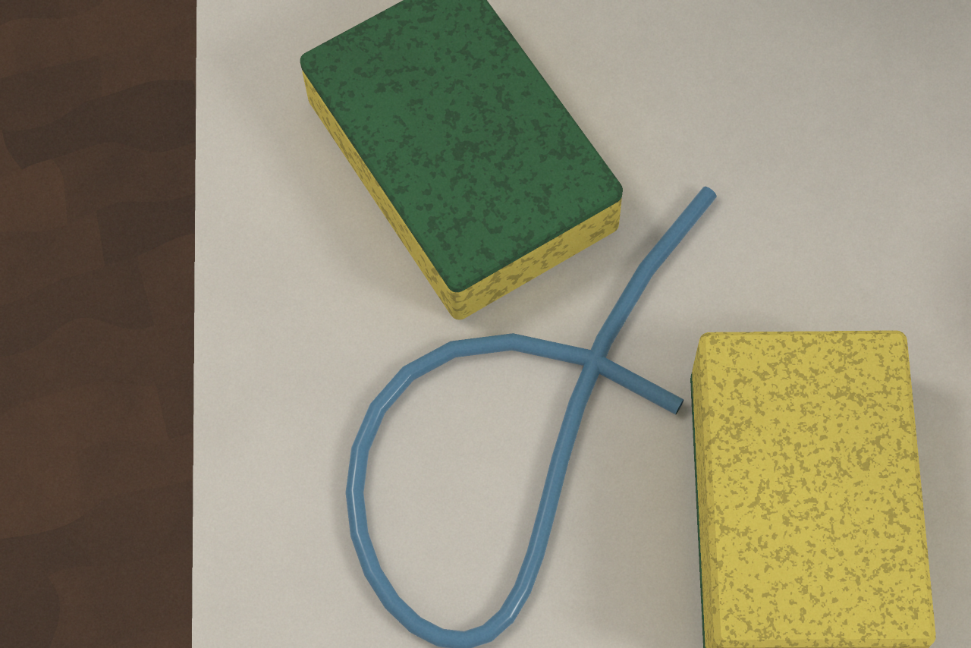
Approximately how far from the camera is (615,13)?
715 mm

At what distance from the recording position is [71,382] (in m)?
1.476

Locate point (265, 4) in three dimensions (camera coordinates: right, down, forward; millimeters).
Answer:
(-86, -124, 719)

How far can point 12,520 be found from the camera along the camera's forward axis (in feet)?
4.703

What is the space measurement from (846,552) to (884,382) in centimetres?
6.1

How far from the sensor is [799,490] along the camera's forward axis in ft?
1.968

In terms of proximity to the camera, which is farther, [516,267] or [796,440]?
[516,267]

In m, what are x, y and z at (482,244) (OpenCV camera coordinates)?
(-0.001, -0.028, 0.643)

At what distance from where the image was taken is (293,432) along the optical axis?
2.138 feet

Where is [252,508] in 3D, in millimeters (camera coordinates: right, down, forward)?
(-81, 64, 641)

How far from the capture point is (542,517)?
63.2 centimetres

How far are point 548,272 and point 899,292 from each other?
12.7cm

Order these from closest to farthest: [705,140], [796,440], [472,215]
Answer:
[796,440], [472,215], [705,140]

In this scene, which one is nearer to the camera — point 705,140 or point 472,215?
point 472,215

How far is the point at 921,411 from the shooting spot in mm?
650

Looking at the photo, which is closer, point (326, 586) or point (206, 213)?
point (326, 586)

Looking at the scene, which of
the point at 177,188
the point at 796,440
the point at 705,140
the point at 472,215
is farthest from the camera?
the point at 177,188

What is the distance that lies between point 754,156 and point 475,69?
0.110m

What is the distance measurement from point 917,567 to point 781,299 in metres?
0.121

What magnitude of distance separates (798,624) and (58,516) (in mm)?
955

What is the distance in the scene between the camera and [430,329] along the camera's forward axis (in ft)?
2.184

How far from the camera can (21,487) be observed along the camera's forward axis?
144.4 centimetres

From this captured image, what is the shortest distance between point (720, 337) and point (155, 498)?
893mm
